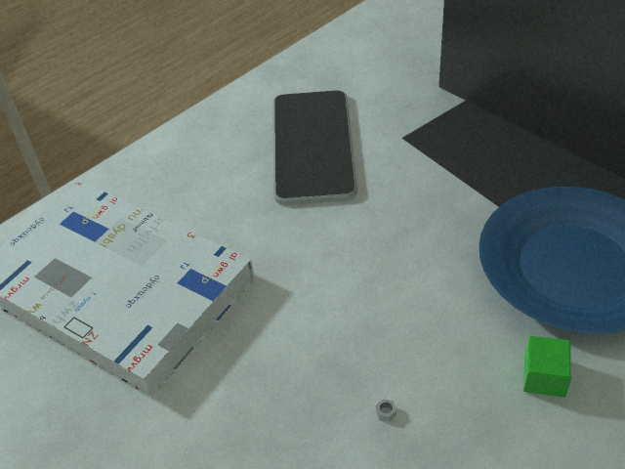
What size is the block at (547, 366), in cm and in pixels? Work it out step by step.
Real size: about 3.8 cm
Opposite edges: (544, 393), (551, 338)
Size in pixels = sqrt((551 - 544)^2 + (393 - 338)^2) = 55 px
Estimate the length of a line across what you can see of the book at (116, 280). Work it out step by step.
Real size: about 13.0 cm
Opposite edges: (75, 352), (155, 215)
Size in pixels = sqrt((155 - 75)^2 + (352 - 215)^2) = 159 px
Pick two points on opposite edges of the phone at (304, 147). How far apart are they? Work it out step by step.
Real size: about 7.3 cm
Opposite edges: (273, 150), (352, 144)
Size in pixels = sqrt((352 - 273)^2 + (150 - 144)^2) = 79 px
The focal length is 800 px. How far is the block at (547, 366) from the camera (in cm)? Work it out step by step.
Distance = focal length * real size / size in pixels = 800 * 3.8 / 55 = 55.3 cm
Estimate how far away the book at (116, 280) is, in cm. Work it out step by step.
Distance = focal length * real size / size in pixels = 800 * 13.0 / 159 = 65.4 cm
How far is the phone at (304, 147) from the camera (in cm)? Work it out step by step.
Distance = focal length * real size / size in pixels = 800 * 7.3 / 79 = 73.9 cm
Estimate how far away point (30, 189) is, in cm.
206.3
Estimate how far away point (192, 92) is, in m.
2.30
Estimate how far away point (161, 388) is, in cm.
58.1
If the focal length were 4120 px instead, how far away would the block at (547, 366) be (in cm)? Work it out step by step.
Distance = focal length * real size / size in pixels = 4120 * 3.8 / 55 = 284.7 cm
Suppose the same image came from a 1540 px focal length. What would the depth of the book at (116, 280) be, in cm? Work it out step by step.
Distance = focal length * real size / size in pixels = 1540 * 13.0 / 159 = 125.9 cm
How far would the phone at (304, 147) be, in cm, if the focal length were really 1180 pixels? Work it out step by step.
Distance = focal length * real size / size in pixels = 1180 * 7.3 / 79 = 109.0 cm
